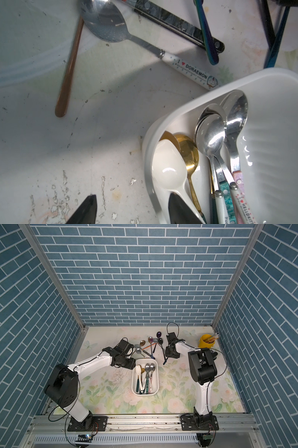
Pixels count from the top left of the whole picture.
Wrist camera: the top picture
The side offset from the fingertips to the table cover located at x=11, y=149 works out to 0.135 metres left.
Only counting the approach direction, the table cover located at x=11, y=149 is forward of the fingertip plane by 0.051 metres.
